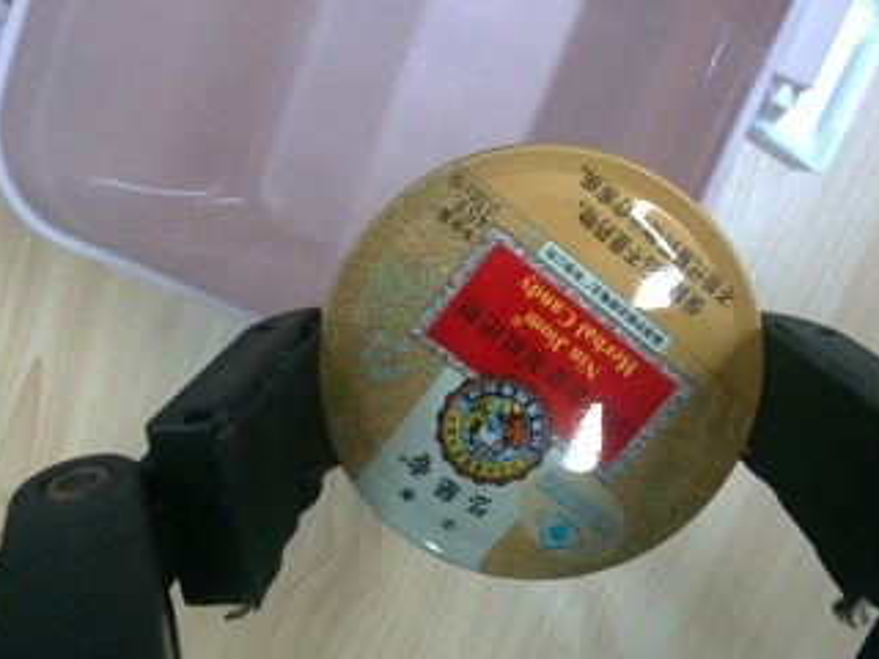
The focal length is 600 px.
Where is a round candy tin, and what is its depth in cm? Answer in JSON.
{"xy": [542, 358], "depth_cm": 8.9}
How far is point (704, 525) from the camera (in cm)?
26.9
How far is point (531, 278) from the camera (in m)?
0.087
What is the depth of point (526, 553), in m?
0.095
